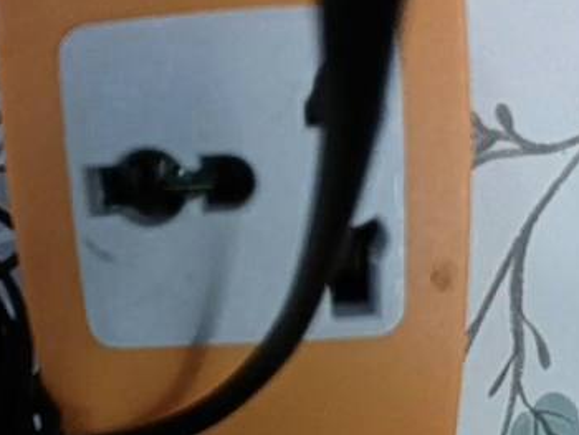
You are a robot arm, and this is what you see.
Is the distance from the camera to pixel 513,162 greater than the distance to pixel 434,101? Yes or no? yes
Is the distance from the camera to pixel 538,14 greater than the distance to pixel 63,315? Yes or no? yes
Is the distance from the camera to pixel 574,394 greater than the distance to pixel 191,315? Yes or no? yes
What's the distance to pixel 80,429 from the camera position? In inches, please. Roughly is fine. Just the number. 2
